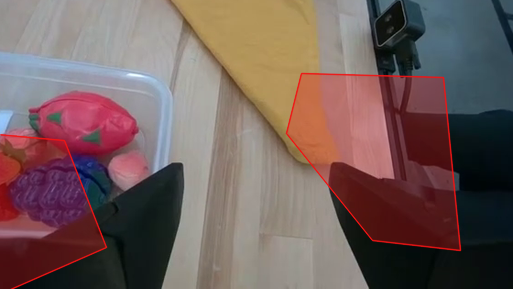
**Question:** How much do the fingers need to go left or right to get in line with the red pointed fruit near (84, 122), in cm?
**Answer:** 11.1 centimetres to the left, approximately.

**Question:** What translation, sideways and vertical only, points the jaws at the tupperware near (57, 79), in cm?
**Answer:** 14.0 centimetres to the left and 1.4 centimetres up to line up with the tupperware near (57, 79).

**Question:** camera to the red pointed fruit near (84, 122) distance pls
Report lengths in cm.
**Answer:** About 20.1 centimetres from the camera.

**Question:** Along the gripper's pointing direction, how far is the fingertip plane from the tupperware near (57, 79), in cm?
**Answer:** 11.9 centimetres.

